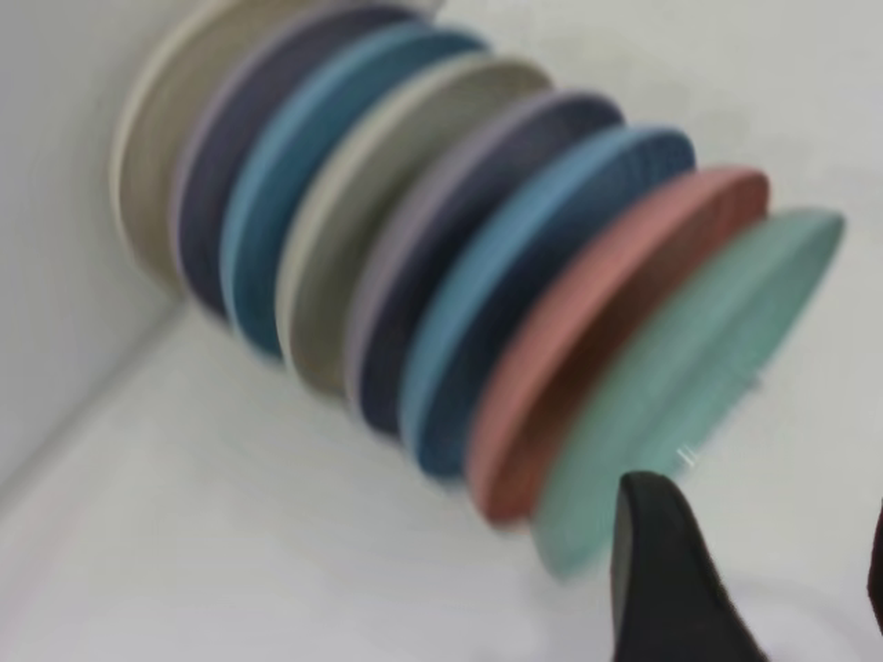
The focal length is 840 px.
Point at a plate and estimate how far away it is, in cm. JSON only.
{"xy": [461, 192], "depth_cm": 32.1}
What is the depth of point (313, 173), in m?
0.354
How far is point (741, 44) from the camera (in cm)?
52.1
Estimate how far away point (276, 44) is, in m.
0.357
